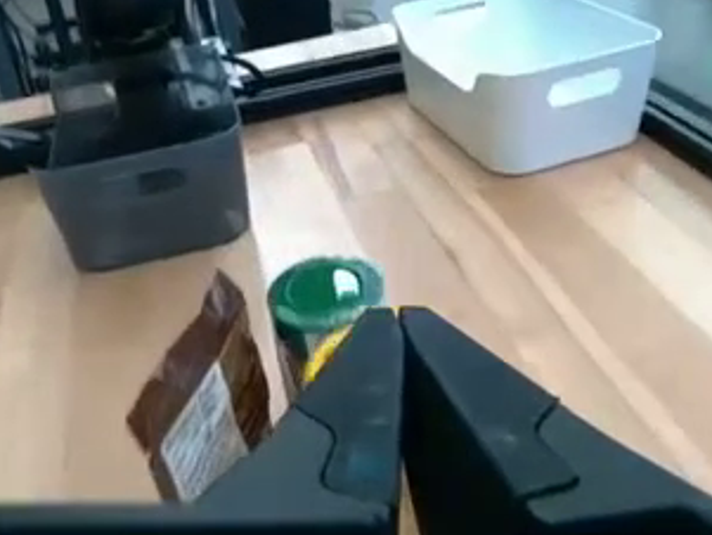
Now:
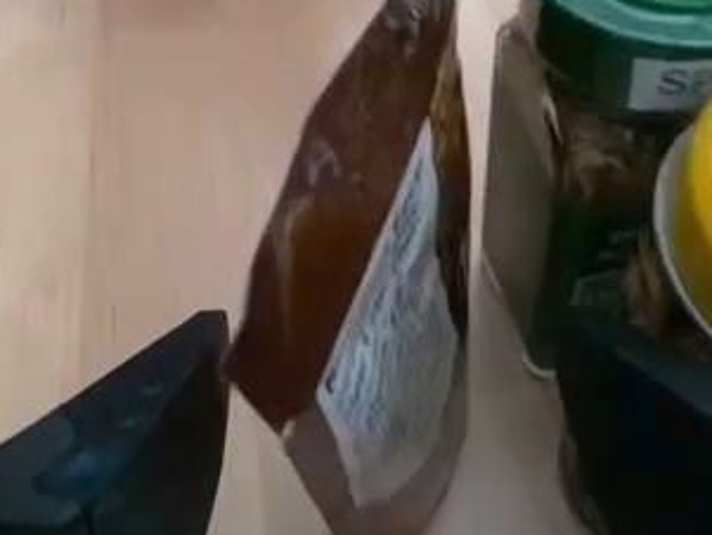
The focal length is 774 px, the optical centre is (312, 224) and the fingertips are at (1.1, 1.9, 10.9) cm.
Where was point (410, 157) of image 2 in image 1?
[208, 371]
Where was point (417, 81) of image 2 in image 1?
[210, 343]
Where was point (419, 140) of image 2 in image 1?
[213, 366]
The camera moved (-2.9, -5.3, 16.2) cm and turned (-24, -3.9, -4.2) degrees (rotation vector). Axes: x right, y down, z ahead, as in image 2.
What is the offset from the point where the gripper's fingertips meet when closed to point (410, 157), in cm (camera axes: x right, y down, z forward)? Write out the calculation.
Same point in image 1: (208, 371)
Lens distortion: small
With the camera's turn undone = (208, 371) rotated by (24, 3.9, 4.2) degrees = (263, 36)
Shift in x = 263 − 410 = -147 px
Pixels from centre = 263 − 312 = -49 px
Depth = (focal length × move right − pixels from centre × move ahead) ÷ shift = (774 × (-2.9) − (-49) × 16.2) ÷ (-147) = (-2244.6 − (-793.8)) ÷ (-147) = -1450.8 ÷ (-147) = 9.9 cm
Right of the camera = (x − centre x) × depth ÷ focal length = (410 − 312) × 9.9 ÷ 774 = 1.3 cm
Down from the camera = (y − centre y) × depth ÷ focal length = (157 − 224) × 9.9 ÷ 774 = -0.9 cm
Offset = (right, down, depth) − fingertips = (1.3, -0.9, 9.9) − (1.1, 1.9, 10.9) = (0.2, -2.8, -1.0) cm
Is that point where the fingertips would close? no
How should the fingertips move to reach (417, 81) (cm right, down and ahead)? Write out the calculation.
Same point in image 1: (210, 343)
Lens distortion: small
With the camera's turn undone = (210, 343) rotated by (24, 3.9, 4.2) degrees = (266, 7)
Shift in x = 266 − 417 = -151 px
Pixels from centre = 266 − 312 = -46 px
Depth = (focal length × move right − pixels from centre × move ahead) ÷ shift = (774 × (-2.9) − (-46) × 16.2) ÷ (-151) = (-2244.6 − (-745.2)) ÷ (-151) = -1499.4 ÷ (-151) = 9.9 cm
Right of the camera = (x − centre x) × depth ÷ focal length = (417 − 312) × 9.9 ÷ 774 = 1.3 cm
Down from the camera = (y − centre y) × depth ÷ focal length = (81 − 224) × 9.9 ÷ 774 = -1.8 cm
Offset = (right, down, depth) − fingertips = (1.3, -1.8, 9.9) − (1.1, 1.9, 10.9) = (0.2, -3.7, -1.0) cm
Is that point where the fingertips would close? no
